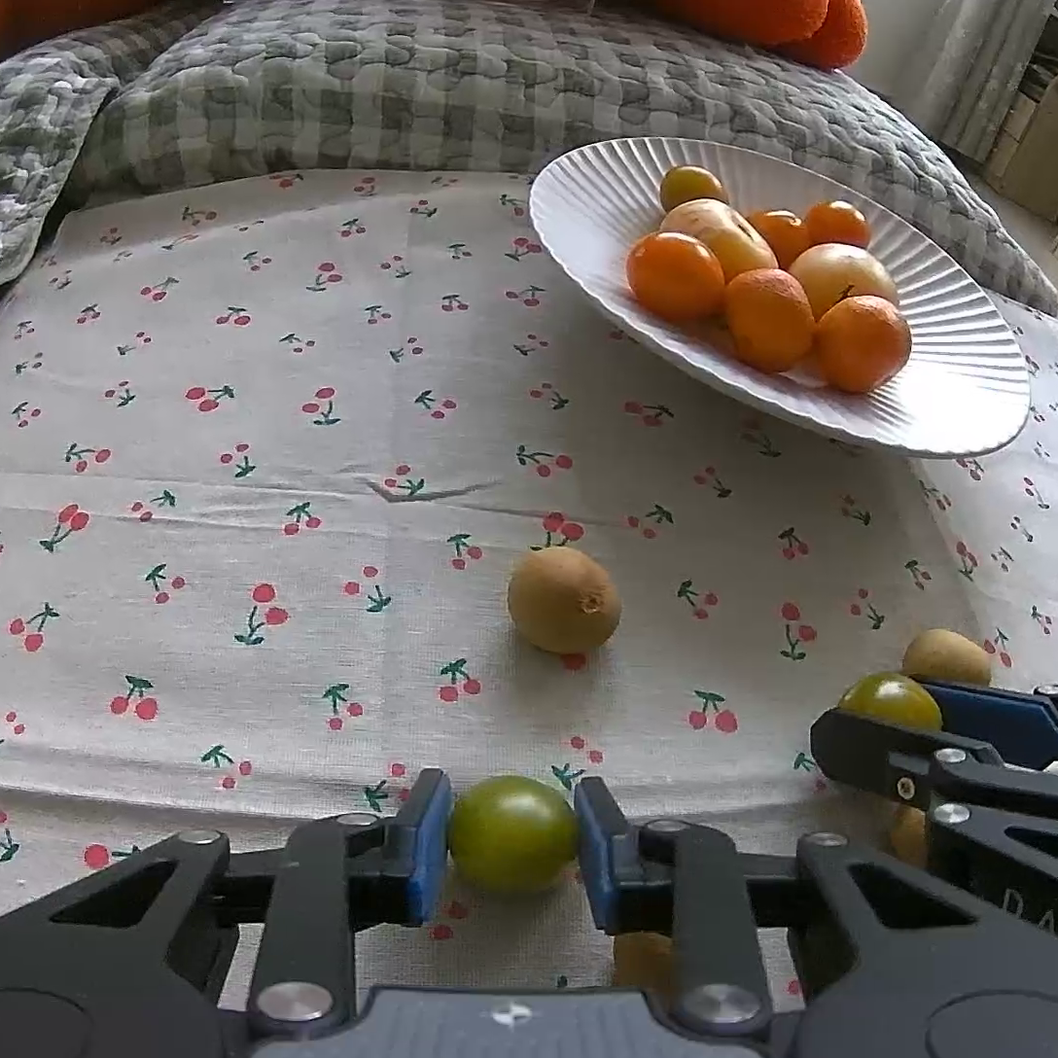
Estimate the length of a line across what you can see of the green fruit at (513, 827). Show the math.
Real size ≈ 2.5 cm
Edges: (507, 896), (518, 776)
Apparent size = sqrt((518 - 507)^2 + (896 - 776)^2) = 121 px
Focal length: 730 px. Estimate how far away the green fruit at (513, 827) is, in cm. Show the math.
Distance = focal length * real size / apparent size = 730 * 2.5 / 121 = 15.1 cm
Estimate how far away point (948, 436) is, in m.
0.20
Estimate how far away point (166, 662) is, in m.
0.18
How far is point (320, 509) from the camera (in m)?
0.21
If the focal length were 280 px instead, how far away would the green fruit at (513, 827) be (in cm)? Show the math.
Distance = focal length * real size / apparent size = 280 * 2.5 / 121 = 5.8 cm
